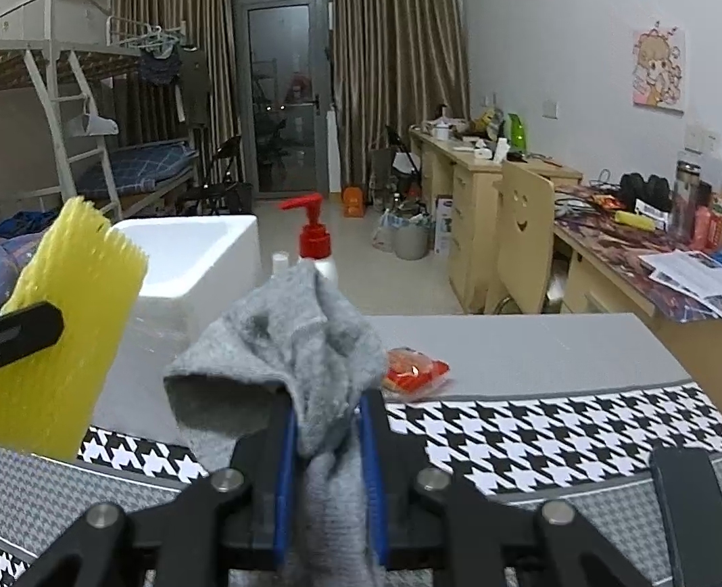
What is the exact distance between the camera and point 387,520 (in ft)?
0.239

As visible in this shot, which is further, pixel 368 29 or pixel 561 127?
pixel 368 29

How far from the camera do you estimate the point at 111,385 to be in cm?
30.8

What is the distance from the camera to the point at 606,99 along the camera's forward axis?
1407mm

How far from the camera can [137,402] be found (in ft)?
1.031

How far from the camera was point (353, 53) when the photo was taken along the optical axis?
3.241 metres

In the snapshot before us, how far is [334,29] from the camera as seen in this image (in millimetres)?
3162

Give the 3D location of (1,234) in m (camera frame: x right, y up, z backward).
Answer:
(-1.780, 0.302, -1.474)

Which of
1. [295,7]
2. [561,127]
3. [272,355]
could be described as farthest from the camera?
[295,7]

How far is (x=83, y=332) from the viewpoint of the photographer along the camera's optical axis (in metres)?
0.155

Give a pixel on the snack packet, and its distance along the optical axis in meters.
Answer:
(416,372), 0.406 meters

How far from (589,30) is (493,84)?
4.681 ft

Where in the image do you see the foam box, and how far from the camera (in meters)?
[199, 267], 0.300 meters

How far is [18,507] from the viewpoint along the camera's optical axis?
0.237 metres

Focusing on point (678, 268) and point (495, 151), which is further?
point (495, 151)

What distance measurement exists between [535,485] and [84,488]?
392mm

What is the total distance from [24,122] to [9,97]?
0.823ft

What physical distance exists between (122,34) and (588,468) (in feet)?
13.594

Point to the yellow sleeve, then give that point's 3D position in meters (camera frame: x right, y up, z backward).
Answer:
(64, 348), at (-0.129, -0.024, -0.146)

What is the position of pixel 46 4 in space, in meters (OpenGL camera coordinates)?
(-1.479, 1.419, -1.181)
